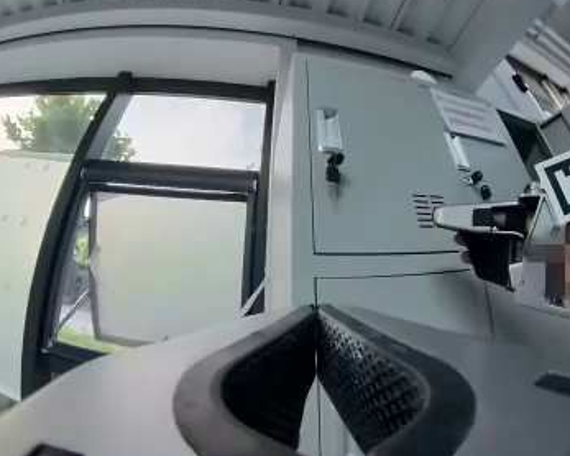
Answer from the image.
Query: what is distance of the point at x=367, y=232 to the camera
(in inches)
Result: Maybe 14 in.
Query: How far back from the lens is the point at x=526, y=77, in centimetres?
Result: 252 cm or so.
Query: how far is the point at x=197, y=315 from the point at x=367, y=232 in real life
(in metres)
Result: About 1.05 m.
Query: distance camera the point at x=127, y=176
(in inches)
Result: 42 in from the camera.
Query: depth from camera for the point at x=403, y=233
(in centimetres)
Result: I'd say 35 cm.
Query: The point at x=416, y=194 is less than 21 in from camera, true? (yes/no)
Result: Yes.
